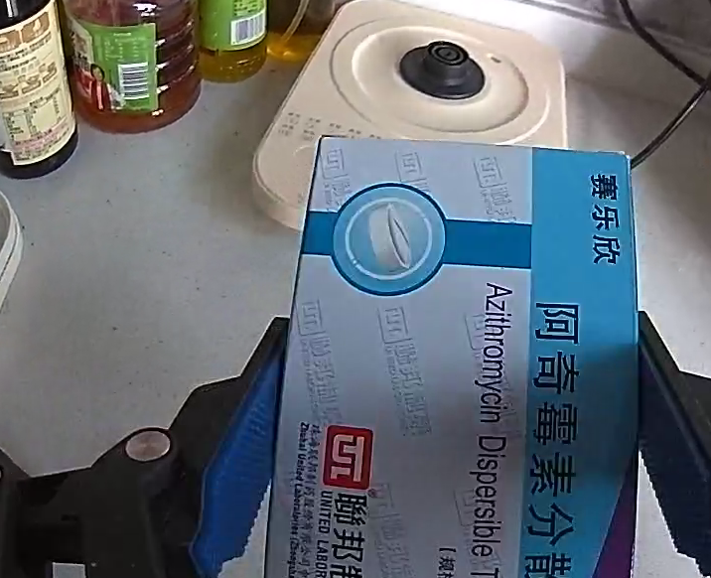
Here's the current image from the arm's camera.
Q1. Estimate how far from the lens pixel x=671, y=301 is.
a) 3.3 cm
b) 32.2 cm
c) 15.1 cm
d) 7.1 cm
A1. b

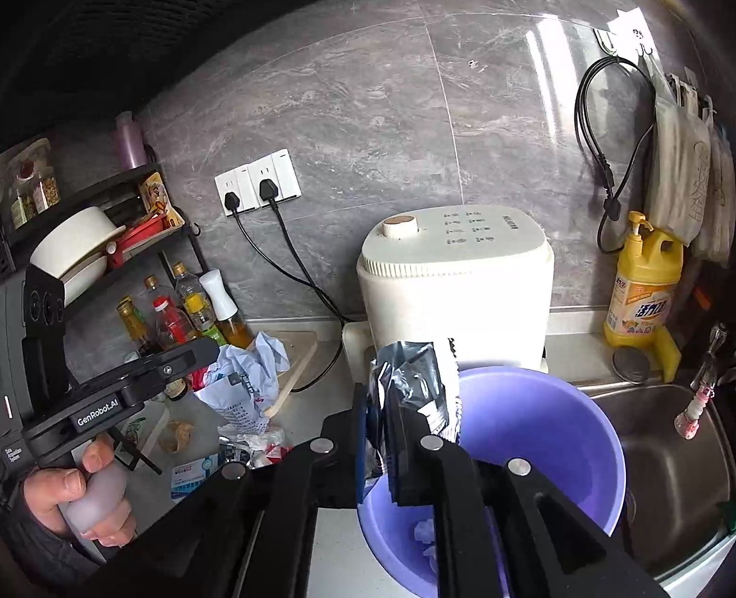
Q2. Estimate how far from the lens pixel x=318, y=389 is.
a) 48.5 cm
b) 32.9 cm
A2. a

